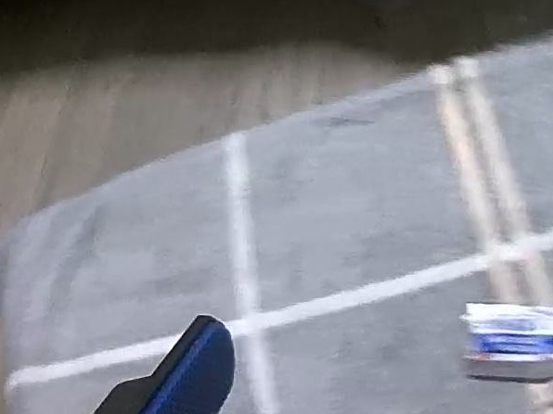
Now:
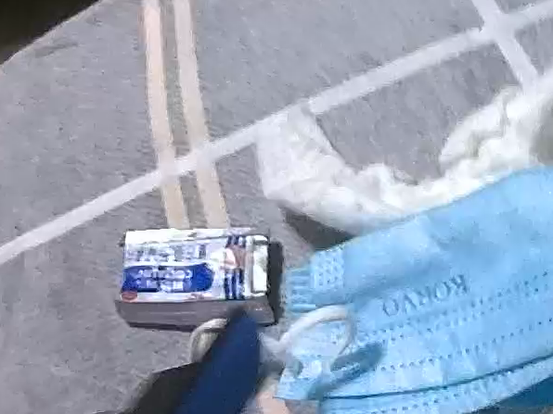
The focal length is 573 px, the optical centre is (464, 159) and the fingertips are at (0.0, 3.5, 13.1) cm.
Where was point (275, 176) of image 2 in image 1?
out of view
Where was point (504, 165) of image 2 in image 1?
out of view
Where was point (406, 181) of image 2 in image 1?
out of view
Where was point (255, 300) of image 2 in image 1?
out of view
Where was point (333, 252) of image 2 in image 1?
out of view
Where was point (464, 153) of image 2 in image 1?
out of view
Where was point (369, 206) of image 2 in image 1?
out of view
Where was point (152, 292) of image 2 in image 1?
[507, 353]
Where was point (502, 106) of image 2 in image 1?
out of view
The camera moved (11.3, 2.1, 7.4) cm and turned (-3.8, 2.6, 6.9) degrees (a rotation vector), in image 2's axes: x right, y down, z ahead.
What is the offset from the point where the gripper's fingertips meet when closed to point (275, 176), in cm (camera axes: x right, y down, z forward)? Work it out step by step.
Match in image 1: out of view, so can't triangulate
Estimated depth ≈ 16.9 cm
Right of the camera ≈ -5.8 cm
Down from the camera ≈ 0.5 cm
Offset = (right, down, depth) - fingertips = (-5.8, 0.5, 16.9) - (0.0, 3.5, 13.1) = (-5.8, -3.0, 3.8) cm
Is that point where the fingertips would close? no
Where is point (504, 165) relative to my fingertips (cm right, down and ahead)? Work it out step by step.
Match in image 1: out of view, so can't triangulate
Estimated depth ≈ 14.8 cm
Right of the camera = (x - centre x) * depth / focal length = (504 - 464) * 14.8 / 573 = 1.0 cm
Down from the camera = (y - centre y) * depth / focal length = (165 - 159) * 14.8 / 573 = 0.2 cm
Offset = (right, down, depth) - fingertips = (1.0, 0.2, 14.8) - (0.0, 3.5, 13.1) = (1.0, -3.3, 1.7) cm
Is that point where the fingertips would close? no
